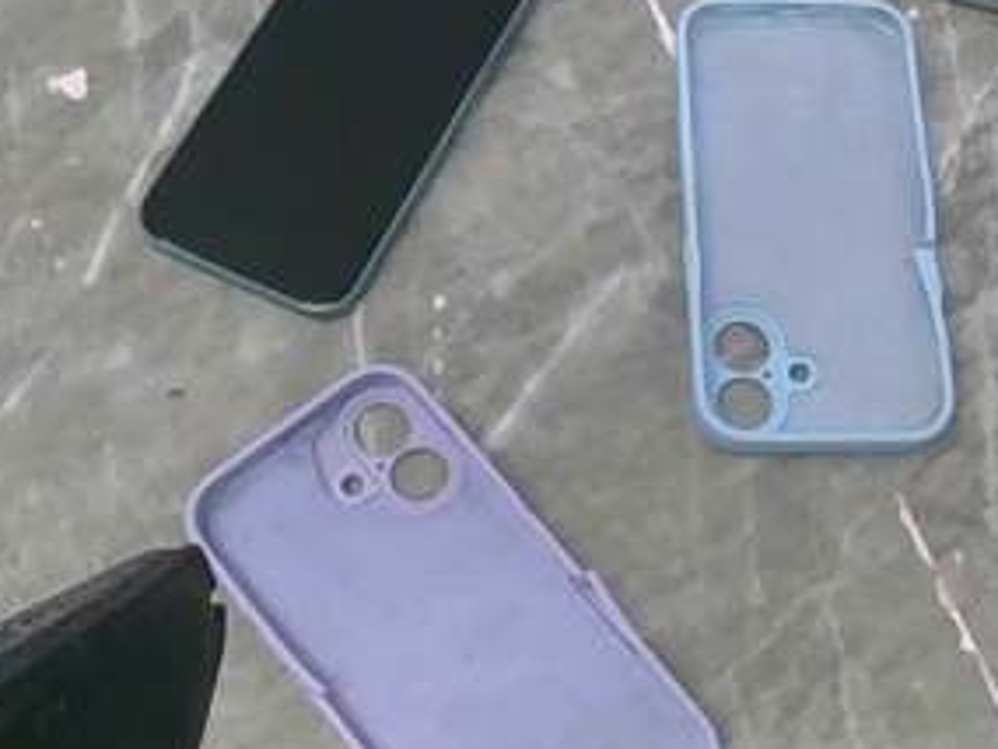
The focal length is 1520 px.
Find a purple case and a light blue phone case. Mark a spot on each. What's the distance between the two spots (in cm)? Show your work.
Purple case: at (523, 726), depth ≈ 40.1 cm
Light blue phone case: at (810, 218), depth ≈ 46.4 cm
Offset in the image plane ≈ 16.4 cm
Depth offset = 46.4 - 40.1 = 6.3 cm
Total distance = √(offset in the image plane² + depth offset²) = √(16.4² + 6.3²) = 17.6 cm
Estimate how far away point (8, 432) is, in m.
0.423
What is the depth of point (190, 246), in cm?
43.9
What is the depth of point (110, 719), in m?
0.124
